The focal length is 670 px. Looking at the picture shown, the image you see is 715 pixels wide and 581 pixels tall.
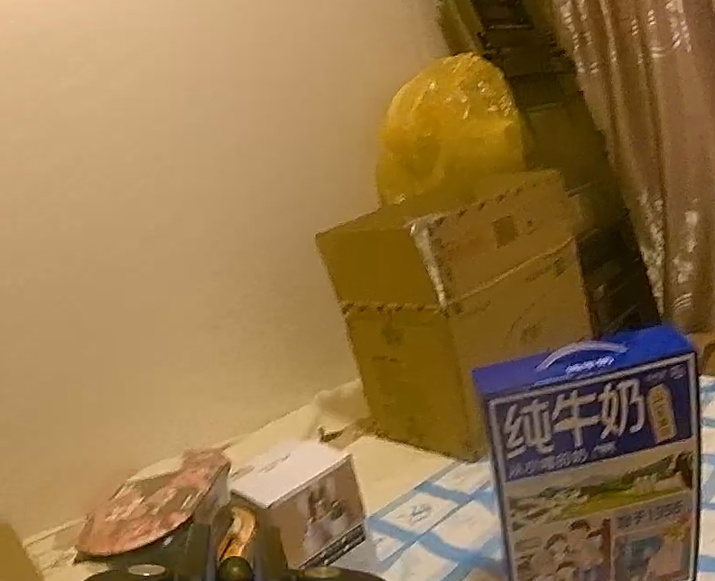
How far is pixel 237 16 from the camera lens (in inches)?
54.87

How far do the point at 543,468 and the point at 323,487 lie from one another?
0.269 meters

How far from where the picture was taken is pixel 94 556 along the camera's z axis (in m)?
0.548

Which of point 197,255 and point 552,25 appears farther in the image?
point 552,25

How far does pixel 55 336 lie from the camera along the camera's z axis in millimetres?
1135

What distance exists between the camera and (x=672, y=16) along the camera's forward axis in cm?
168.5

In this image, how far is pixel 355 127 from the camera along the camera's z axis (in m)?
1.582

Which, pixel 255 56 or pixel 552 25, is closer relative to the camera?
pixel 255 56

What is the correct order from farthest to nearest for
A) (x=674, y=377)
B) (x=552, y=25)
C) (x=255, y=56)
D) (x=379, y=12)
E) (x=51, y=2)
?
(x=552, y=25) → (x=379, y=12) → (x=255, y=56) → (x=51, y=2) → (x=674, y=377)

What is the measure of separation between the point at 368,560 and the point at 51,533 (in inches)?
26.37

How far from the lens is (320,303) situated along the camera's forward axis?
4.936 ft

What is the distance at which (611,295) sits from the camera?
2.038 metres

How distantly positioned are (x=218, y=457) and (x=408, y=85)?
3.744 ft

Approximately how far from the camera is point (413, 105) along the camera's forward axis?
1.507 metres

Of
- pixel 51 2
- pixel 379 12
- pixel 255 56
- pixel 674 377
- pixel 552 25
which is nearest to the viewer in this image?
pixel 674 377

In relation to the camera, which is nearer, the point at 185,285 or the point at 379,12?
the point at 185,285

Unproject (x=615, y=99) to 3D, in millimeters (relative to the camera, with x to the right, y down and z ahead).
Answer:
(816, -602, 1943)

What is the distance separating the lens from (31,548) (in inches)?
41.93

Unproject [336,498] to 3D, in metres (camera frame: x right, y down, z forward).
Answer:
(-0.022, 0.246, 0.778)

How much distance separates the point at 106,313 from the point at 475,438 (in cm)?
70.4

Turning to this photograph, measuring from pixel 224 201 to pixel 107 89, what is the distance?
332 mm

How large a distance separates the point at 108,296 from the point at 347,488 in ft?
2.150

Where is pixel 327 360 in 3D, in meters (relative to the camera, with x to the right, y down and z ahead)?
(-0.068, 0.156, 1.513)
